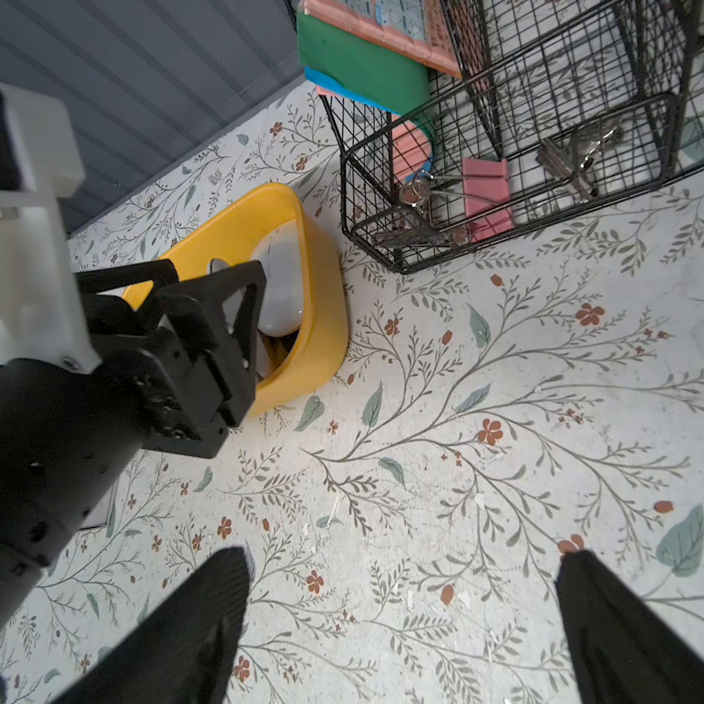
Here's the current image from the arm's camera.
Prompt: Measured only along the gripper's pointing direction, how far away from the fingertips is the shallow mustard-yellow plastic storage box at (229, 236)?
A. 0.541m
B. 1.010m
C. 1.886m
D. 0.290m
Response: D. 0.290m

Prompt: Does the shallow mustard-yellow plastic storage box at (229, 236) lie on the left-hand or right-hand side of the gripper?
A. left
B. right
Response: A. left

Prompt: To point my fingers straight at the shallow mustard-yellow plastic storage box at (229, 236), up or down in my image?
A. down
B. up
Response: B. up

